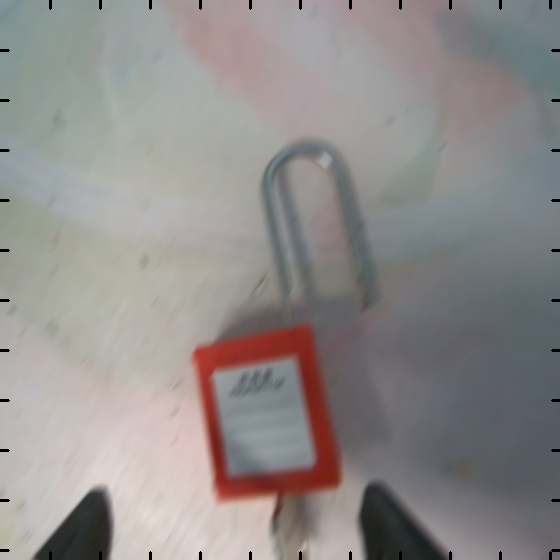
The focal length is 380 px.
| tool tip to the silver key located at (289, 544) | 1.7 in |
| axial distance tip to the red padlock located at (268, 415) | 1.0 in |
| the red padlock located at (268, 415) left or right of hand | right |
